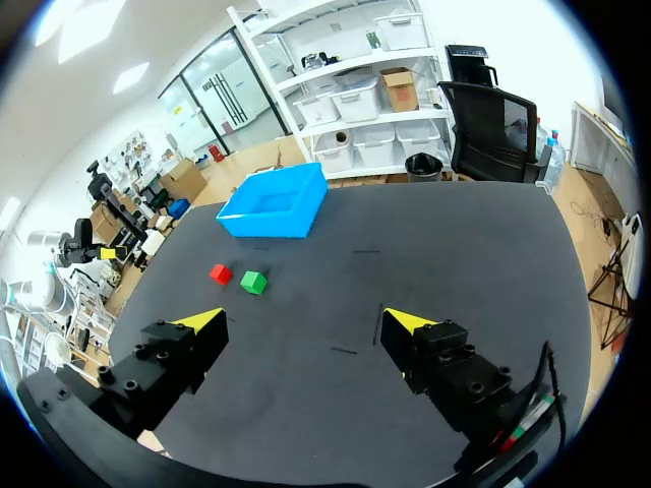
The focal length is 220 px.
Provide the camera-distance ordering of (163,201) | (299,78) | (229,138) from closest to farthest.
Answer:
(299,78) → (163,201) → (229,138)

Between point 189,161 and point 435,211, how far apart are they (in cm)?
351.7

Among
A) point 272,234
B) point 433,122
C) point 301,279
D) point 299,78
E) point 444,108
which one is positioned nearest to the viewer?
point 301,279

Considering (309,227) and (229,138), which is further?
(229,138)

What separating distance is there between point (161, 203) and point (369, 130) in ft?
11.354

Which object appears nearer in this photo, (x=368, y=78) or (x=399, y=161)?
(x=368, y=78)

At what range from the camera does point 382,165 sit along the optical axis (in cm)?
146.6

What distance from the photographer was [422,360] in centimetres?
6.3

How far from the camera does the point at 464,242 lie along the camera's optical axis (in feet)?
0.892

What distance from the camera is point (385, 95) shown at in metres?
1.182

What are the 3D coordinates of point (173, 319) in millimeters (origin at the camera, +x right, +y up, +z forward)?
(-326, -192, 398)

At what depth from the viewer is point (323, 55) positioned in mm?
1093

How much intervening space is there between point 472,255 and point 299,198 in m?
0.307

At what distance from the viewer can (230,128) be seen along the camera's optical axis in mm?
3487

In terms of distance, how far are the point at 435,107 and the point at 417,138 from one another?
0.875ft

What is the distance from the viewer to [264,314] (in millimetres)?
331

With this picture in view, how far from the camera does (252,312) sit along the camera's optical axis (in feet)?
1.120

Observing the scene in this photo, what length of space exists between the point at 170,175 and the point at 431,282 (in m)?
3.412

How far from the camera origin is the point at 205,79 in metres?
2.764

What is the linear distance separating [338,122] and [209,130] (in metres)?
3.479

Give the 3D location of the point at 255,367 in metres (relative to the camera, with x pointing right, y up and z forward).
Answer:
(-0.085, -0.193, 0.269)

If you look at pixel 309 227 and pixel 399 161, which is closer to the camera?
pixel 309 227

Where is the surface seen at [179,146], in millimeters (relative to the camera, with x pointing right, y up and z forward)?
(-2948, 2000, 3770)
